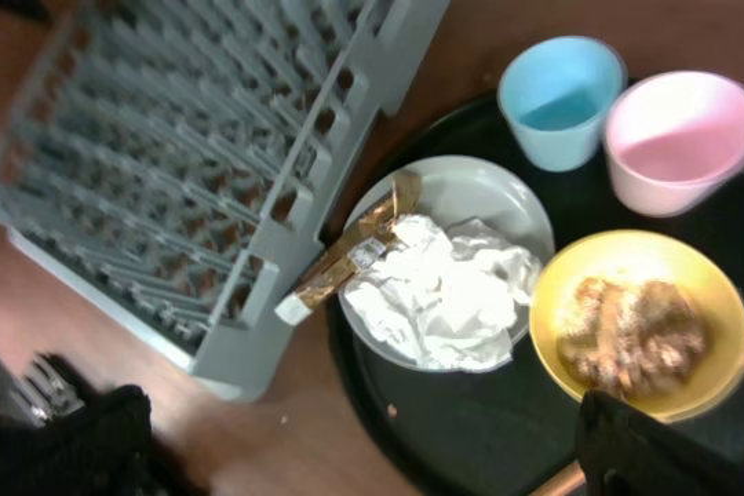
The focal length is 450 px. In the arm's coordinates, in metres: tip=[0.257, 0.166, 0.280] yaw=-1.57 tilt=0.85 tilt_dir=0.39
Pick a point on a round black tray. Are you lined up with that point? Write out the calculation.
Round black tray: at (476, 438)
Spot straight below the gripper: (510, 408)
Offset right in the image ~ -0.028 m
Offset up in the image ~ -0.022 m
Image right, in the arm's axes = (cos(yaw), sin(yaw)) = (cos(-1.57), sin(-1.57)) = (0.001, -1.000)
Image up, in the arm's axes = (-sin(yaw), cos(yaw)) = (1.000, 0.001)
Move = offset right * image right + offset up * image up = -0.028 * (0.001, -1.000) + (-0.022) * (1.000, 0.001) = (-0.022, 0.028) m
Goal = tip + move = (0.257, 0.166) + (-0.022, 0.028) = (0.235, 0.194) m
Length of the move = sqrt((-0.022)**2 + 0.028**2) = 0.036 m
Lined up (within 0.02 m)? 0.036 >= 0.02, so no
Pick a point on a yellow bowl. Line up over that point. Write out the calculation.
Yellow bowl: at (641, 254)
Spot straight below the gripper: (510, 408)
Offset right in the image ~ 0.100 m
Offset up in the image ~ 0.100 m
Image right, in the arm's axes = (cos(yaw), sin(yaw)) = (cos(-1.57), sin(-1.57)) = (0.001, -1.000)
Image up, in the arm's axes = (-sin(yaw), cos(yaw)) = (1.000, 0.001)
Move = offset right * image right + offset up * image up = 0.100 * (0.001, -1.000) + 0.100 * (1.000, 0.001) = (0.100, -0.100) m
Goal = tip + move = (0.257, 0.166) + (0.100, -0.100) = (0.357, 0.066) m
Length of the move = sqrt(0.100**2 + (-0.100)**2) = 0.141 m
Lined up to begin with (within 0.02 m)? 0.141 >= 0.02, so no
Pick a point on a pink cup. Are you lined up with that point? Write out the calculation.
Pink cup: at (686, 124)
Spot straight below the gripper: (510, 408)
Offset right in the image ~ 0.135 m
Offset up in the image ~ 0.174 m
Image right, in the arm's axes = (cos(yaw), sin(yaw)) = (cos(-1.57), sin(-1.57)) = (0.001, -1.000)
Image up, in the arm's axes = (-sin(yaw), cos(yaw)) = (1.000, 0.001)
Move = offset right * image right + offset up * image up = 0.135 * (0.001, -1.000) + 0.174 * (1.000, 0.001) = (0.174, -0.135) m
Goal = tip + move = (0.257, 0.166) + (0.174, -0.135) = (0.431, 0.031) m
Length of the move = sqrt(0.174**2 + (-0.135)**2) = 0.220 m
Lined up (within 0.02 m)? 0.220 >= 0.02, so no
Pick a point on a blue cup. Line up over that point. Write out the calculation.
Blue cup: at (564, 80)
Spot straight below the gripper: (510, 408)
Offset right in the image ~ 0.069 m
Offset up in the image ~ 0.234 m
Image right, in the arm's axes = (cos(yaw), sin(yaw)) = (cos(-1.57), sin(-1.57)) = (0.001, -1.000)
Image up, in the arm's axes = (-sin(yaw), cos(yaw)) = (1.000, 0.001)
Move = offset right * image right + offset up * image up = 0.069 * (0.001, -1.000) + 0.234 * (1.000, 0.001) = (0.234, -0.069) m
Goal = tip + move = (0.257, 0.166) + (0.234, -0.069) = (0.491, 0.097) m
Length of the move = sqrt(0.234**2 + (-0.069)**2) = 0.244 m
Lined up to begin with (within 0.02 m)? 0.244 >= 0.02, so no
